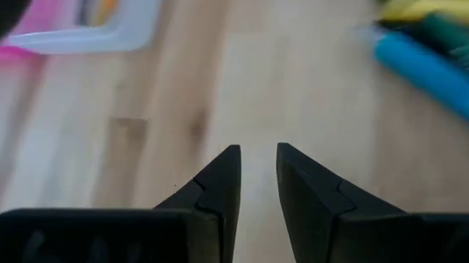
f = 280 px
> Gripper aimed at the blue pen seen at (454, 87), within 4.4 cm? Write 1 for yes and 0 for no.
0
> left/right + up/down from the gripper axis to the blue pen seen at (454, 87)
Shift 7.9 cm to the right and 2.5 cm up.
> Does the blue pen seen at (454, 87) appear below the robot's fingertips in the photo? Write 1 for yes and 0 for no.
0.
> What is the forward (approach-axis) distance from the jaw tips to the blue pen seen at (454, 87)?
Looks like 1.3 cm.
